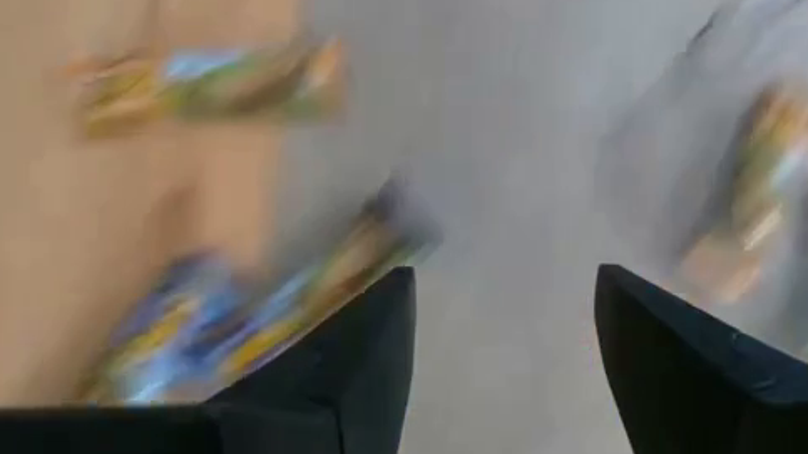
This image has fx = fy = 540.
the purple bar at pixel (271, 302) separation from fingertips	7.0 inches
